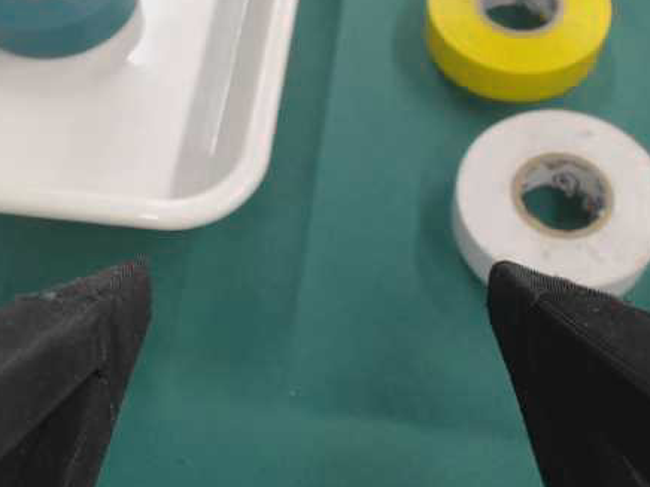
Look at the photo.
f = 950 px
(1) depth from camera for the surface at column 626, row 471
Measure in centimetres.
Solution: About 13.0 centimetres
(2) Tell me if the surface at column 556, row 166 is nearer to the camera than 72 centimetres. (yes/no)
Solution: Yes
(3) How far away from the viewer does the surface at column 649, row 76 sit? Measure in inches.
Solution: About 15.7 inches
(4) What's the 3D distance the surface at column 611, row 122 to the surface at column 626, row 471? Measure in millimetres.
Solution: About 279 millimetres
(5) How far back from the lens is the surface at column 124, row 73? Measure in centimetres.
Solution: About 39.6 centimetres
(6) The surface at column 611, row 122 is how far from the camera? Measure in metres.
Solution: About 0.386 metres
